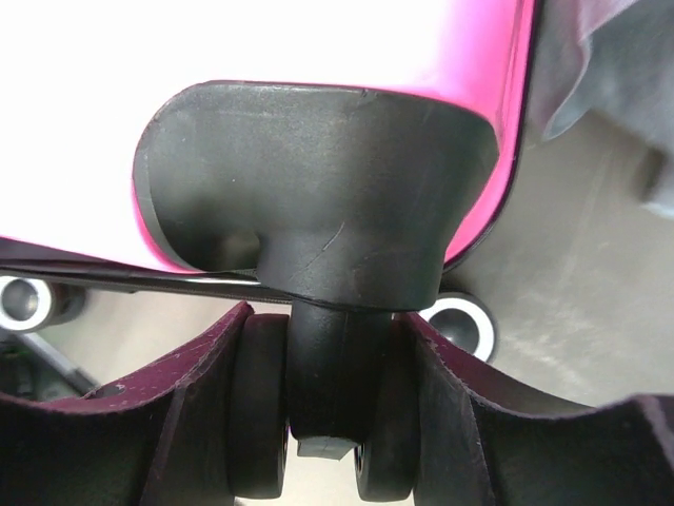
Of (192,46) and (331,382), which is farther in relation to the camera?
(331,382)

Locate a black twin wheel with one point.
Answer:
[329, 380]

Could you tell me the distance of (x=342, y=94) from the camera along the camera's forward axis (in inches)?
2.84

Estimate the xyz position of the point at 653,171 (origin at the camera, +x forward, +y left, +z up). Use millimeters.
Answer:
(250, -194, 52)

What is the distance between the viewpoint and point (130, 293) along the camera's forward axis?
1.129 ft

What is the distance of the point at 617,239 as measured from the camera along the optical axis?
0.843 feet

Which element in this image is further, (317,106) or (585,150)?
(585,150)

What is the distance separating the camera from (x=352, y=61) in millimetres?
71

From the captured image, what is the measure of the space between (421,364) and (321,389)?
28 mm

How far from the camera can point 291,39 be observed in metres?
0.073

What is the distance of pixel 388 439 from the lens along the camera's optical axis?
3.97 inches

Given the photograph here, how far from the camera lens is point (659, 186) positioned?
0.249 metres

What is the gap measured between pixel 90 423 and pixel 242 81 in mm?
60

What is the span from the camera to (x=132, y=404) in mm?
62

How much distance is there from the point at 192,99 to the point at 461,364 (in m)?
0.079

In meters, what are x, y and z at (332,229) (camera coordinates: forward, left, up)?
(0.081, 0.001, 0.005)

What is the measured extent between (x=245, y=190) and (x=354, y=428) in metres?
0.063

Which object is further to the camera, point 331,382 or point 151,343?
point 151,343
